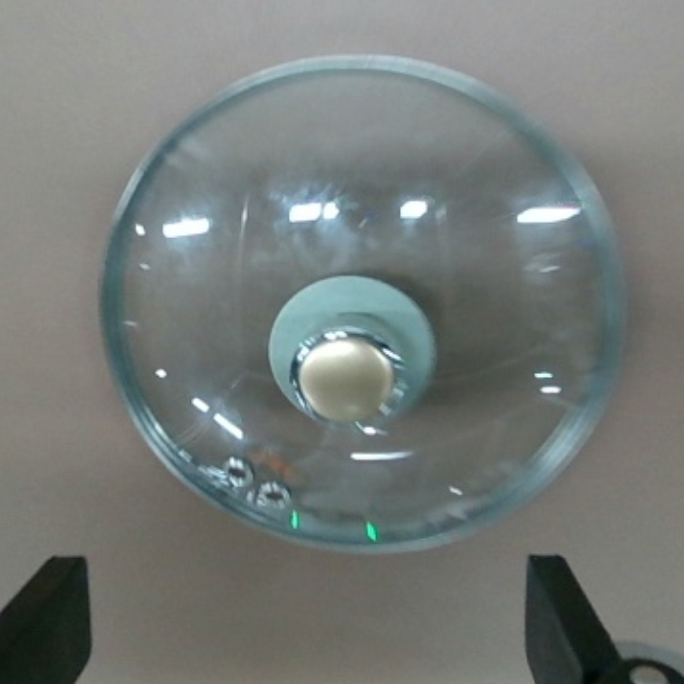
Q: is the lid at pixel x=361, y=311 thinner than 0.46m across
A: Yes.
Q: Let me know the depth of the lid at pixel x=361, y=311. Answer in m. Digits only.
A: 0.298
